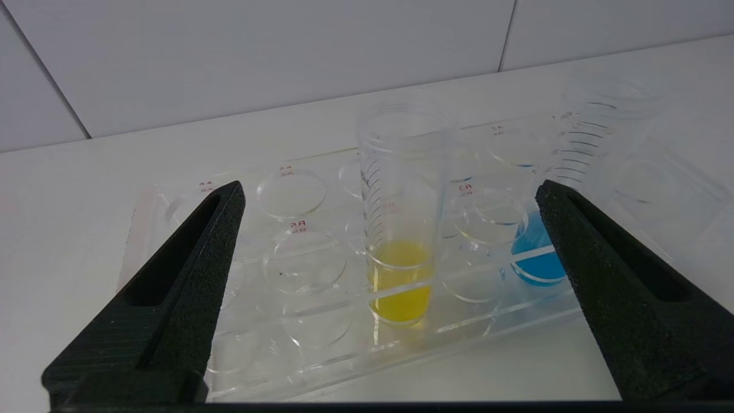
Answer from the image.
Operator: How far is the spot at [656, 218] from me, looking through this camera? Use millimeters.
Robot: 242mm
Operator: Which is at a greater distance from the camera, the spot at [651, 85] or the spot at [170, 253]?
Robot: the spot at [651, 85]
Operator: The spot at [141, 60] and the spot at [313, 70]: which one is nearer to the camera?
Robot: the spot at [141, 60]
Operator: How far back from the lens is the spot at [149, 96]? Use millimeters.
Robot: 308mm
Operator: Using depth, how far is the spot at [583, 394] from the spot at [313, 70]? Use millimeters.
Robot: 301mm
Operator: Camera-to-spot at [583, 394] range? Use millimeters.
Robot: 170mm
